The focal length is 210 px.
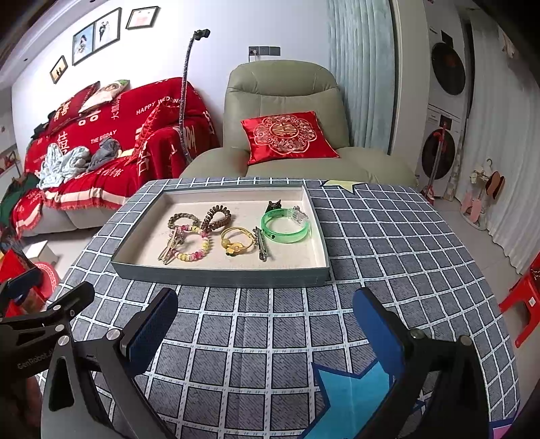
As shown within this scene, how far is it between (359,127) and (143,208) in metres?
1.259

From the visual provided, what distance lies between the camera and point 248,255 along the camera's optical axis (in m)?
0.283

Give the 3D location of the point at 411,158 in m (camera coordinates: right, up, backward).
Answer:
(0.947, 0.463, -1.028)

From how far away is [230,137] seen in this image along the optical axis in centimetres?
112.9

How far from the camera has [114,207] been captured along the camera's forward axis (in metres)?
0.937

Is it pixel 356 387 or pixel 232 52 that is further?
pixel 232 52

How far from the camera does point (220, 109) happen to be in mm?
1460

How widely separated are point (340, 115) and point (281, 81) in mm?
425

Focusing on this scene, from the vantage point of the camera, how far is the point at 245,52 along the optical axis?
1.211m

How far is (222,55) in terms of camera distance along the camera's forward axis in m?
1.209

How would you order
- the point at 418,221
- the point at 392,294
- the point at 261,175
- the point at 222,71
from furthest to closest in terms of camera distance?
1. the point at 222,71
2. the point at 261,175
3. the point at 418,221
4. the point at 392,294

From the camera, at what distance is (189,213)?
35.7 centimetres

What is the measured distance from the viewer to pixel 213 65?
4.096 feet

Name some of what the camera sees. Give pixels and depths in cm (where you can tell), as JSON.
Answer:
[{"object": "grey tray", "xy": [219, 275], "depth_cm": 22.7}, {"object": "grey checked cloth", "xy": [388, 243], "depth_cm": 29.7}, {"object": "red cushion", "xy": [287, 137], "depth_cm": 89.0}, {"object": "pastel bead bracelet", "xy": [192, 245]}, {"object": "yellow bracelet", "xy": [236, 242]}, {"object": "green bangle", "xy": [286, 230]}]

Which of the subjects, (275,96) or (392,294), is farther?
(275,96)

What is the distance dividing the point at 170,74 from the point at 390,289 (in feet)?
6.450

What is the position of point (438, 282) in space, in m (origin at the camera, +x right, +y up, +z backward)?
(0.259, -0.078, -0.221)

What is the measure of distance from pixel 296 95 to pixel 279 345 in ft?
4.292
